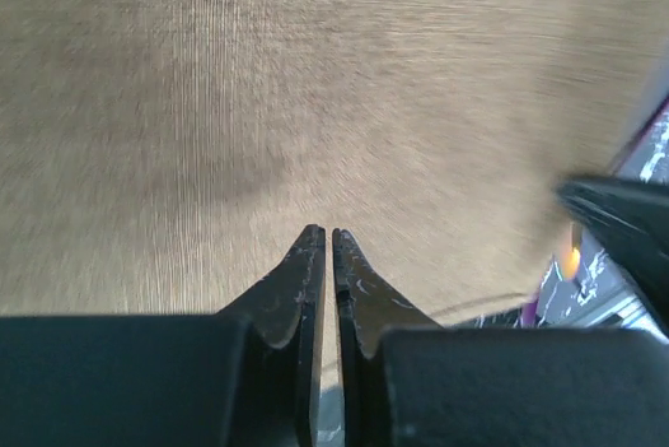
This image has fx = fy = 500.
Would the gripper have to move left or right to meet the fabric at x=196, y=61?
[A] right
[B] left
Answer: B
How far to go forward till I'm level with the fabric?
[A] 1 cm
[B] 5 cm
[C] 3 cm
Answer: C
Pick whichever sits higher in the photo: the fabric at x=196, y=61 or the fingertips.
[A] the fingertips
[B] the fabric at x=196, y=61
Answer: B
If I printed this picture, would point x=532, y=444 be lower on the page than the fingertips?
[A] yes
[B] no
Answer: A
